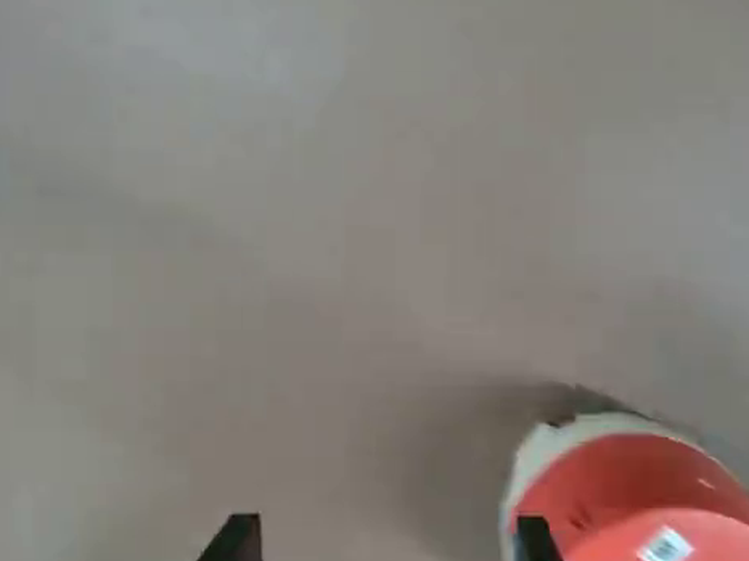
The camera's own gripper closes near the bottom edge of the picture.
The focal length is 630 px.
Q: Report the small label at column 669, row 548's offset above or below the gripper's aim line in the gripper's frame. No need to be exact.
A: It's 4 inches down.
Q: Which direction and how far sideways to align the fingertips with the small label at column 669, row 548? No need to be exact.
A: 6 inches right.
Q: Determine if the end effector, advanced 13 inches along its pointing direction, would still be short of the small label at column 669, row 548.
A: no
